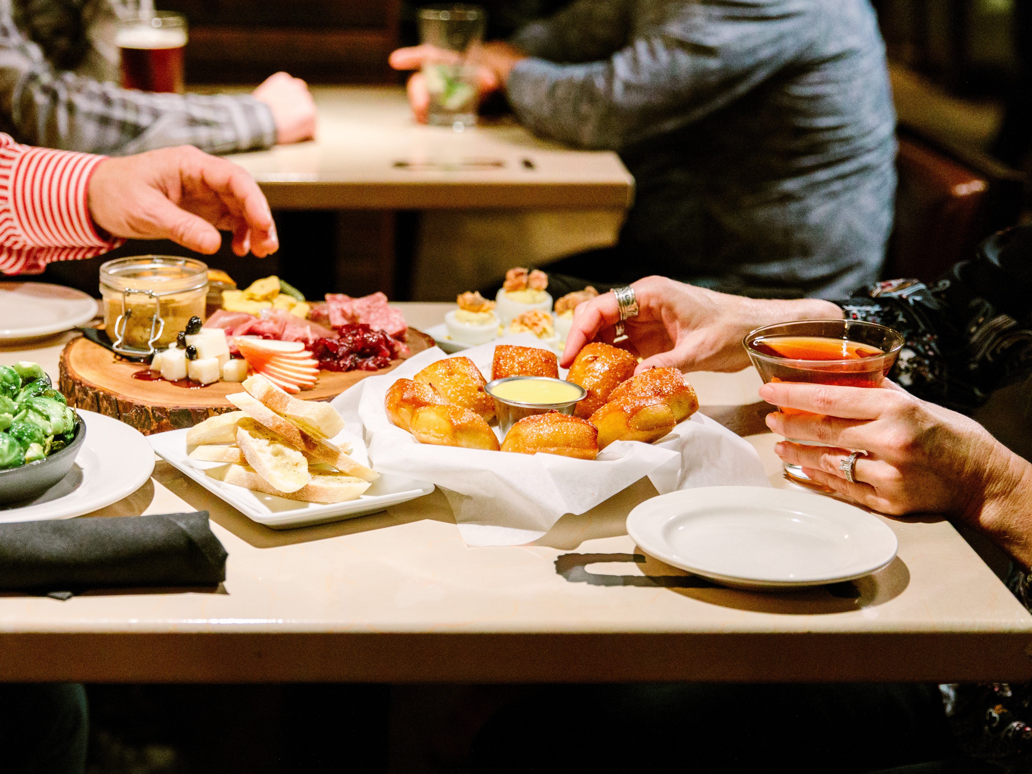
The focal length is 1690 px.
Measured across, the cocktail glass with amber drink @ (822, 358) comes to 90 mm.
